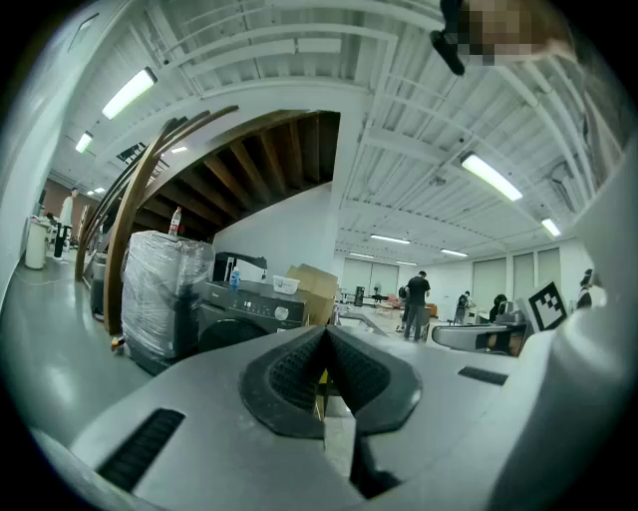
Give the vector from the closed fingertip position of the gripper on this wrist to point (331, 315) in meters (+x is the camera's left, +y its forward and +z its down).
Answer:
(-0.103, 1.405, 0.609)

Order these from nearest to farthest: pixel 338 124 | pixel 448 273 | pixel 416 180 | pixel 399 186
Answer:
pixel 338 124
pixel 416 180
pixel 399 186
pixel 448 273

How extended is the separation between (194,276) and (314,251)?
154.3 centimetres

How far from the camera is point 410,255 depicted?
14.842ft

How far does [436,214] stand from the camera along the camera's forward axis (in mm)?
2614

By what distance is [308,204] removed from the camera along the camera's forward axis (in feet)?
7.255

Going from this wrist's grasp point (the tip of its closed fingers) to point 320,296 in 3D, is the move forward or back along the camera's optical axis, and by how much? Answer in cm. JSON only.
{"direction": "forward", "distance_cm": 130.2}

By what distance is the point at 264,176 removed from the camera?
1669mm

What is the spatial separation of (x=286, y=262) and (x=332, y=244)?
3.500ft

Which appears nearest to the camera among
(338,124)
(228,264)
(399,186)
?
(338,124)

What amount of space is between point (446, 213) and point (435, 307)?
3.505 m

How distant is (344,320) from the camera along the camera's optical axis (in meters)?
1.565

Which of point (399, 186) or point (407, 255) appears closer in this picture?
point (399, 186)

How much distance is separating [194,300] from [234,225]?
58.11 inches

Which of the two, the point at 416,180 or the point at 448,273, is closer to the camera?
the point at 416,180

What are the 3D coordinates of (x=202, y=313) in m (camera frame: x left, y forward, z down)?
(0.653, 0.673, 0.336)

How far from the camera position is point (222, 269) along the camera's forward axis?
1516 mm

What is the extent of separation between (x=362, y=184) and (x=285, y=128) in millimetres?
1587

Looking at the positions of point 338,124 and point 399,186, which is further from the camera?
point 399,186

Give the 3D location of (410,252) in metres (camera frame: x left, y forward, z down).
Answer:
(-2.802, 4.322, -0.038)

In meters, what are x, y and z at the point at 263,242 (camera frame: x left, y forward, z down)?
(0.835, 2.107, -0.164)

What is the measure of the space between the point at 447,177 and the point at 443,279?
433.2cm

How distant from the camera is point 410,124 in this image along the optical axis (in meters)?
1.112

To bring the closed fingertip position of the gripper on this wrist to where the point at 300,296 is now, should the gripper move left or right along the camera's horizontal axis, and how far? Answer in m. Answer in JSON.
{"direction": "left", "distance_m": 0.129}

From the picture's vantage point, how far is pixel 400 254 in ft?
14.969

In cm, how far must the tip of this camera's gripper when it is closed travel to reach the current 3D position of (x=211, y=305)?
85.4

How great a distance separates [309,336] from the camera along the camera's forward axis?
9.2cm
